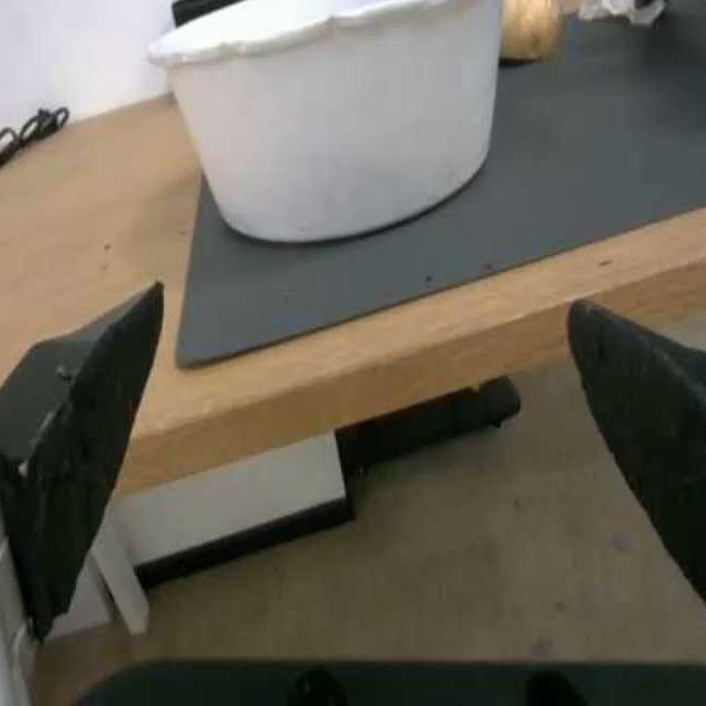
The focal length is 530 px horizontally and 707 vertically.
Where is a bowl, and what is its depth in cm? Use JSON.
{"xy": [345, 120], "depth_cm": 25.8}
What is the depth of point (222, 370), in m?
0.240
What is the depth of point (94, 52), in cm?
76.7
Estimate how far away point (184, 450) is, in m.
0.226
